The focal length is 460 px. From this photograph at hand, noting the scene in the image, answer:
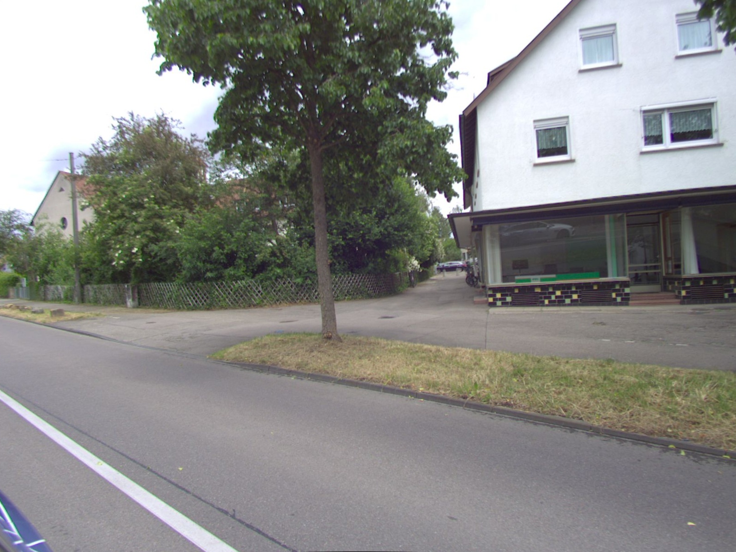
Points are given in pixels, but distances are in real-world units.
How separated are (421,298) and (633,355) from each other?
14.2 meters

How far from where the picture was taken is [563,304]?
45.9 feet

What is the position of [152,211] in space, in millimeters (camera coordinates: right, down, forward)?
(-9621, -2808, 20346)

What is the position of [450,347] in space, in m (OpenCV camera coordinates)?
(1.48, 1.26, 8.32)

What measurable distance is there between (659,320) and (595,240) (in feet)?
32.3

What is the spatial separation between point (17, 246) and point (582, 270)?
3620 cm

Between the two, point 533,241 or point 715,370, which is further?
point 533,241

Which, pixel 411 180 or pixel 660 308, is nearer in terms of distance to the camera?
pixel 411 180

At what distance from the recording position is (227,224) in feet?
66.4

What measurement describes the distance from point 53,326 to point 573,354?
17.9m

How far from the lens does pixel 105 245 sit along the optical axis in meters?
23.1

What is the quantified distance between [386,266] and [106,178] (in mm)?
14241

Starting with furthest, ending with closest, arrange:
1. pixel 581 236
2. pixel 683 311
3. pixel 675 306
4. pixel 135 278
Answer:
pixel 135 278 → pixel 581 236 → pixel 675 306 → pixel 683 311

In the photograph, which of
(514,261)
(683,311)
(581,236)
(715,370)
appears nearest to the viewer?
(715,370)

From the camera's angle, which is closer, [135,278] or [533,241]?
[533,241]

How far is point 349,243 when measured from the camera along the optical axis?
21.0 m

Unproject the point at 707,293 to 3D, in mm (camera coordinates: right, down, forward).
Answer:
(9811, 502, 13397)

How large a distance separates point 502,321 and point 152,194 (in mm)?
16820

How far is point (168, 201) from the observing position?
21.7 metres

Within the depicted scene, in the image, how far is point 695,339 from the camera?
8080 mm

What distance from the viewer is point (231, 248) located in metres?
19.2

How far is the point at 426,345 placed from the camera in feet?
28.1

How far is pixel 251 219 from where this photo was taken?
2194 centimetres
